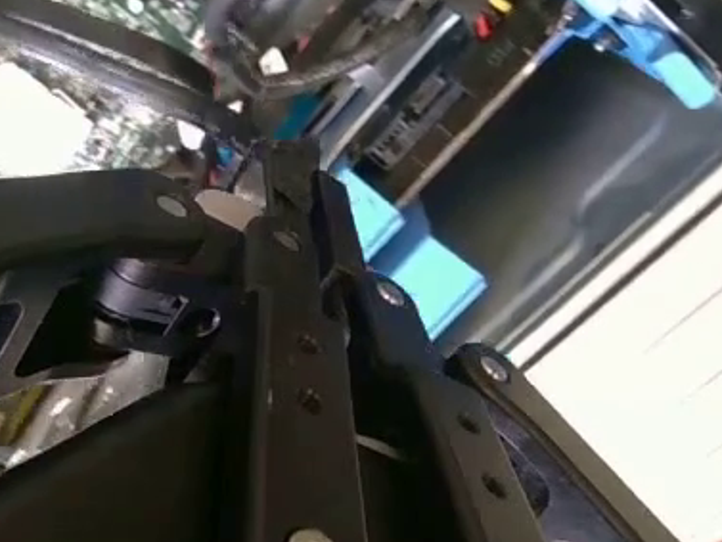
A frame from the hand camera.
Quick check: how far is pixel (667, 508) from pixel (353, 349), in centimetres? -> 40.1 cm
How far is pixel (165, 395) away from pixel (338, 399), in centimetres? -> 1.9 cm
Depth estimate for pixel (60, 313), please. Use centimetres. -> 9.7 cm
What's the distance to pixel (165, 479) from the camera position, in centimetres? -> 7.3 cm
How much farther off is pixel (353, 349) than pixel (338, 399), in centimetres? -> 2.8 cm
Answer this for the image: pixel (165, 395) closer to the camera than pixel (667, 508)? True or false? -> true
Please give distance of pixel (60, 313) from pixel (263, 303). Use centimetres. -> 2.8 cm
